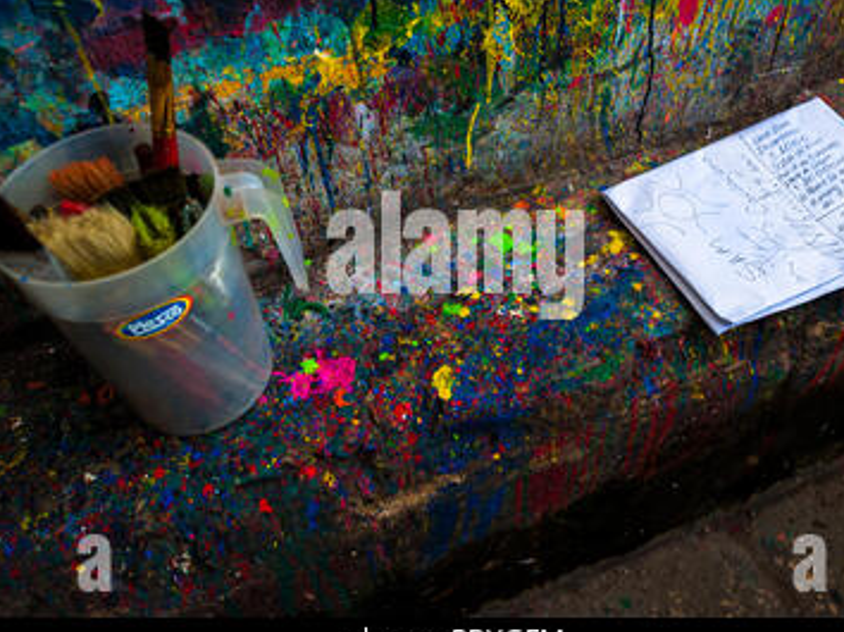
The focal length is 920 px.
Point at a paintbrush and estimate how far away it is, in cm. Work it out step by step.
Position in the image: (163, 129)
Opposite edges: (153, 17), (177, 232)
Size in the image = sqrt((177 - 153)^2 + (232 - 17)^2) = 216 px
Actual size ≈ 14.2 cm
Depth = focal length * actual size / size in the image = 920 * 14.2 / 216 = 60.5 cm
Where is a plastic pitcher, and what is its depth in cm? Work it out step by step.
Position in the image: (170, 294)
Opposite edges: (103, 127), (225, 423)
Size in the image = sqrt((225 - 103)^2 + (423 - 127)^2) = 320 px
Actual size ≈ 22.0 cm
Depth = focal length * actual size / size in the image = 920 * 22.0 / 320 = 63.2 cm
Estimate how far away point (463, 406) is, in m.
0.765
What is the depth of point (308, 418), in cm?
75.2
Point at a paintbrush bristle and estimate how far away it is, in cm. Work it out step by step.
Position in the image: (91, 242)
Opposite edges: (32, 230), (139, 251)
Size in the image = sqrt((139 - 32)^2 + (251 - 230)^2) = 109 px
Actual size ≈ 6.8 cm
Depth = focal length * actual size / size in the image = 920 * 6.8 / 109 = 57.4 cm
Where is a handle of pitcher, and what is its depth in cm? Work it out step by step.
Position in the image: (265, 206)
Opposite edges: (227, 160), (308, 287)
Size in the image = sqrt((308 - 227)^2 + (287 - 160)^2) = 151 px
Actual size ≈ 10.5 cm
Depth = focal length * actual size / size in the image = 920 * 10.5 / 151 = 64.0 cm
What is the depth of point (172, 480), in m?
0.715
